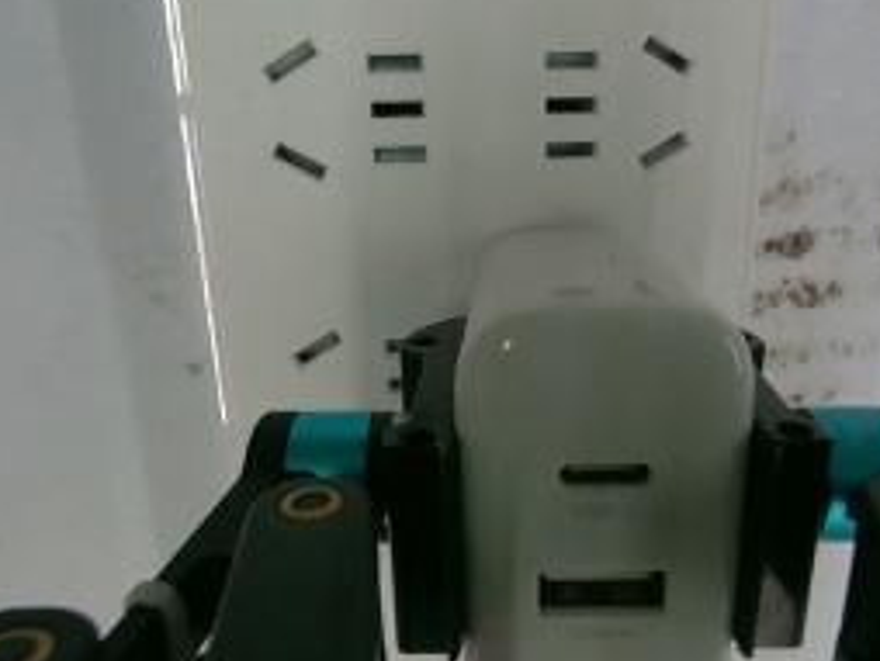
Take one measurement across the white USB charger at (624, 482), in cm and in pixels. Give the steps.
True size ≈ 2.9 cm
Edges: (462, 482), (743, 482)
Apparent size = 743 - 462 = 281 px
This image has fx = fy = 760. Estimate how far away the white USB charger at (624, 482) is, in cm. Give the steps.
Distance = focal length * true size / apparent size = 760 * 2.9 / 281 = 7.8 cm
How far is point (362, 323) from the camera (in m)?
0.12
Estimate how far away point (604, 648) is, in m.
0.08
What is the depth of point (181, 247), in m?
0.14
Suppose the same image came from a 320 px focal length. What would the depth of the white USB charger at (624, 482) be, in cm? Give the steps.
Distance = focal length * true size / apparent size = 320 * 2.9 / 281 = 3.3 cm
